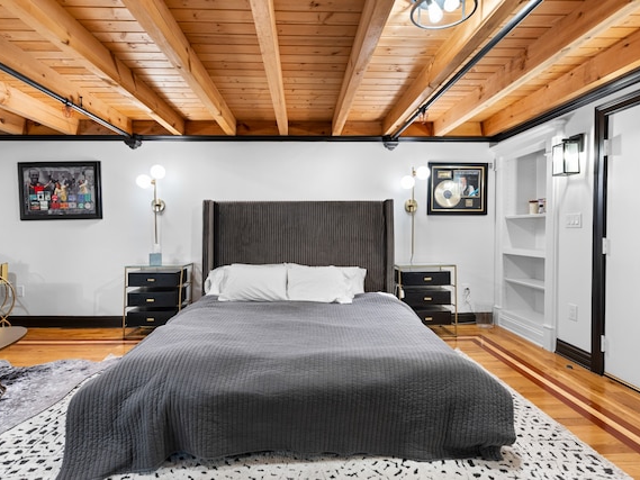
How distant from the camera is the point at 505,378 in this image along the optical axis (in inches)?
117

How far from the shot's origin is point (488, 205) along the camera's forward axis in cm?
453

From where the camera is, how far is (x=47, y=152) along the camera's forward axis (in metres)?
4.17

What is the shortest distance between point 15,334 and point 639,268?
4489mm

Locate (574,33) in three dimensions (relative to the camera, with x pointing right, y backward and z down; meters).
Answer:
(1.48, -2.19, -1.20)

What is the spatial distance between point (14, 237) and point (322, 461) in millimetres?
4396

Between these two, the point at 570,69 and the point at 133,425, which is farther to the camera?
the point at 570,69

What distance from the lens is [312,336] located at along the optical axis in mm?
2253

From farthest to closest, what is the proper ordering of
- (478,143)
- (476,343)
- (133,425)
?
(478,143) → (476,343) → (133,425)

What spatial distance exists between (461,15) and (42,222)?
183 inches

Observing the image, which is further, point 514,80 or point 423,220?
point 423,220

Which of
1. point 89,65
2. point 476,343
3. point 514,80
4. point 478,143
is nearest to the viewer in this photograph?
point 89,65

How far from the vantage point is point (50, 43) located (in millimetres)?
2424

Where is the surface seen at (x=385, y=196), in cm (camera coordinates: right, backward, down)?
(77, -442, -52)

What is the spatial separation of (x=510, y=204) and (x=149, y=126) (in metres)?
4.29

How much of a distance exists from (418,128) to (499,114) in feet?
2.84

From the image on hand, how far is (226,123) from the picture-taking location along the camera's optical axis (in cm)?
377

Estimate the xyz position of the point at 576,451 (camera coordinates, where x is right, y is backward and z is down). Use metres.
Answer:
(1.35, -1.99, 1.12)

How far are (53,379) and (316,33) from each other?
3.19m

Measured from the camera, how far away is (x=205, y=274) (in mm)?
3793

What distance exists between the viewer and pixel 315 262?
391 cm

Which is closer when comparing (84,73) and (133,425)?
(133,425)

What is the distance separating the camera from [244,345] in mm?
2049
